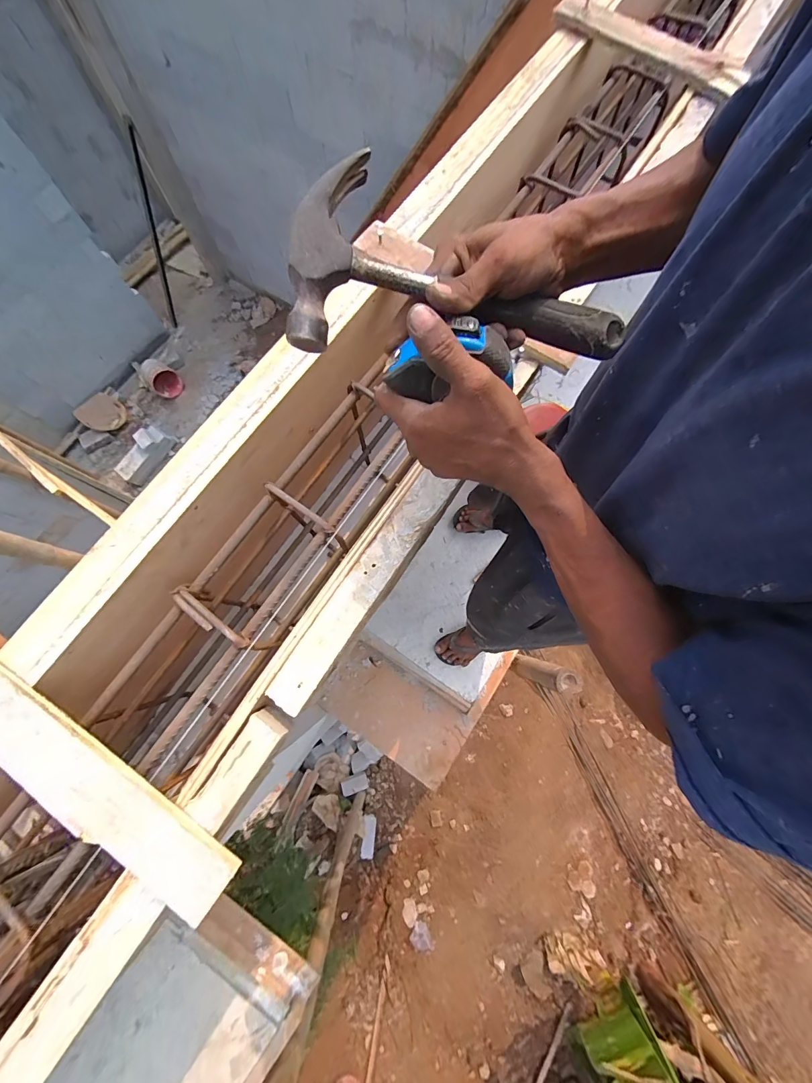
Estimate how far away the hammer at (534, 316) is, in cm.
27.5
